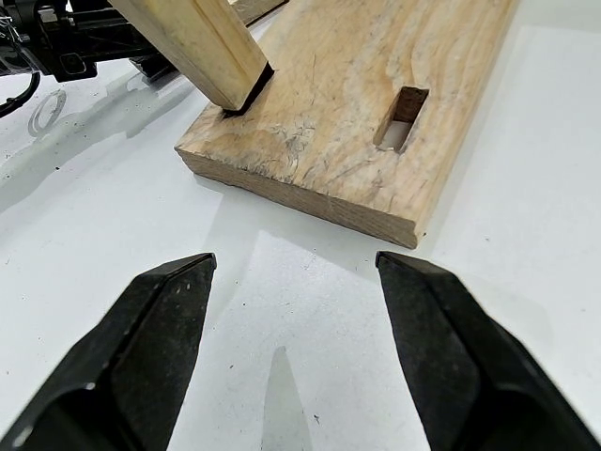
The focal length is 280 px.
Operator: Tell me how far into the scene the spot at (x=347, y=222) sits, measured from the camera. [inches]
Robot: roughly 5.3 inches
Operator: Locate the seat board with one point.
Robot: (x=356, y=104)
